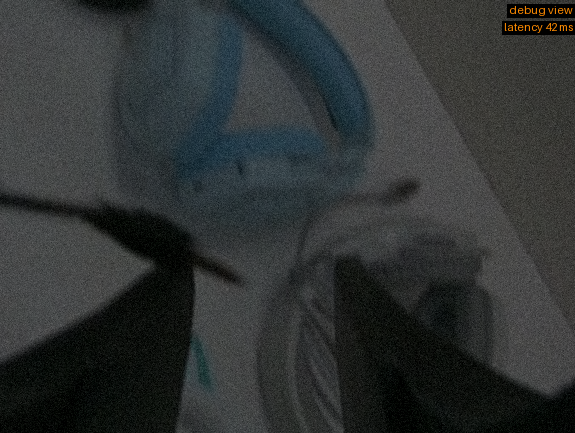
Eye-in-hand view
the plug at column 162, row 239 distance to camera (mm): 127
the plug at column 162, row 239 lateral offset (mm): left: 18
